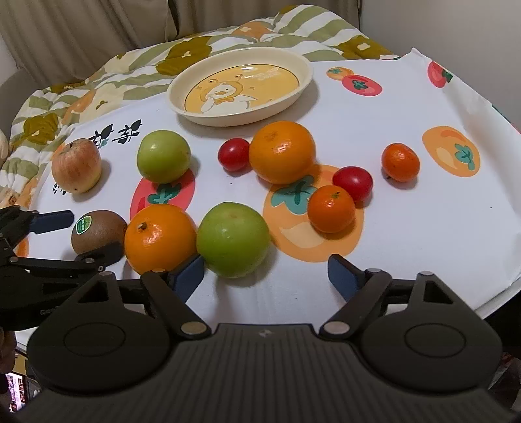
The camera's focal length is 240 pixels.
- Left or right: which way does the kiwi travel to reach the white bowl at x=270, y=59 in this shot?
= right
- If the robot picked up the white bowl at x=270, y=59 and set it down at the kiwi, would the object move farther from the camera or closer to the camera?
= closer
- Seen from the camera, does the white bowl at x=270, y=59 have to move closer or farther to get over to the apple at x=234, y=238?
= closer
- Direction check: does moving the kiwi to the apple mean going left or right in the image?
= right
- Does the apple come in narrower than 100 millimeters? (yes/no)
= yes
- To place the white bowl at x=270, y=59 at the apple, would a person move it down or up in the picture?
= down
